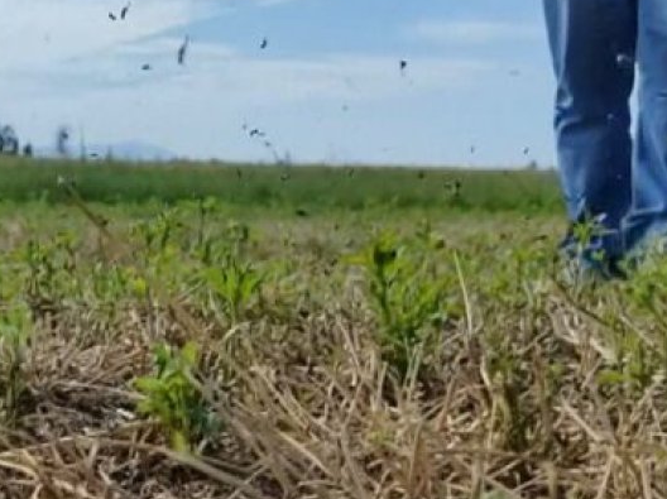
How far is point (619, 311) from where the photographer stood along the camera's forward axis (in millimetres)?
2791

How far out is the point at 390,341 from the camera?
258cm

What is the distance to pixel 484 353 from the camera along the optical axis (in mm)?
2469

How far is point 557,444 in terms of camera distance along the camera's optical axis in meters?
2.13

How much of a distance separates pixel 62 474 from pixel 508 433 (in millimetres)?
551

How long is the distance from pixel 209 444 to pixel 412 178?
12048mm

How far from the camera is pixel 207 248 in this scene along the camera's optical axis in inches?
138

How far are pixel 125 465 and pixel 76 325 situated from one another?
36.9 inches

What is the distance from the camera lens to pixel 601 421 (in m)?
2.14

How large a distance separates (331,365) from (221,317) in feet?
0.94

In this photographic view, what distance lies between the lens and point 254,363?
2.49 metres

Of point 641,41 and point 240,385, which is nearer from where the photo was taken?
point 240,385

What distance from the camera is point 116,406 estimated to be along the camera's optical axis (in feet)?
8.10

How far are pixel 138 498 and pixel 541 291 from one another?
116 centimetres

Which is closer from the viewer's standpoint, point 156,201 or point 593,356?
point 593,356

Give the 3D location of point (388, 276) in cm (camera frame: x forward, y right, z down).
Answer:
(264, 9, 4)

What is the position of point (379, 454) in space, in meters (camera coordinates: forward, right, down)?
(2.02, 0.05, 0.24)

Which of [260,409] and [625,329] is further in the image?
[625,329]

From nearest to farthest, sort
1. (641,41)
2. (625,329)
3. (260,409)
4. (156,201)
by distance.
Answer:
(260,409)
(625,329)
(641,41)
(156,201)

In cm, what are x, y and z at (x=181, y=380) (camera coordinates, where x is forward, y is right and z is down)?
(215, -19, 17)

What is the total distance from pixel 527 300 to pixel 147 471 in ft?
3.75

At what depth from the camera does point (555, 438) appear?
2.15 metres

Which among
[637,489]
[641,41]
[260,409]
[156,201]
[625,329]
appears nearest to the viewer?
[637,489]
